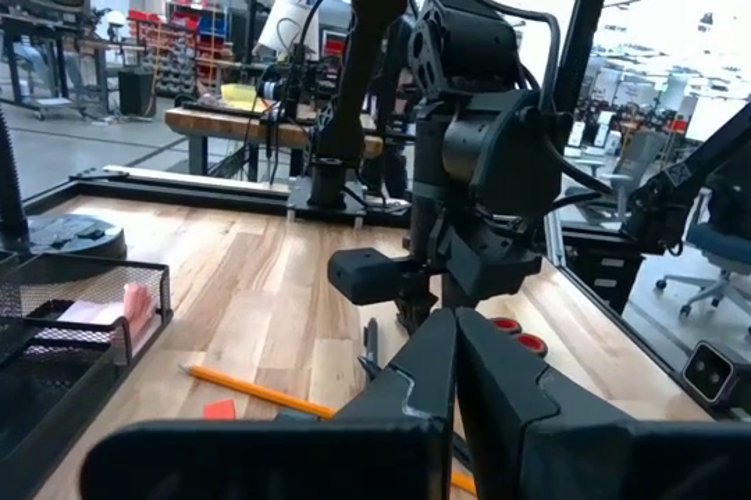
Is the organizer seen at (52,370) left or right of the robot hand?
I'd say left.
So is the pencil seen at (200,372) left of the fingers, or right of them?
I'm going with left.
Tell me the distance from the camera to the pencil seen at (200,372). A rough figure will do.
Somewhere near 14 inches.
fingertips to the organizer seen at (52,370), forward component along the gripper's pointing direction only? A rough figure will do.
7 inches ahead.
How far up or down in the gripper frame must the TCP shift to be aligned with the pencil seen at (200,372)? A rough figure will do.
Estimate: 6 inches down.
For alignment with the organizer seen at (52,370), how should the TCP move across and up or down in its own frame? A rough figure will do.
It's 11 inches left and 5 inches down.
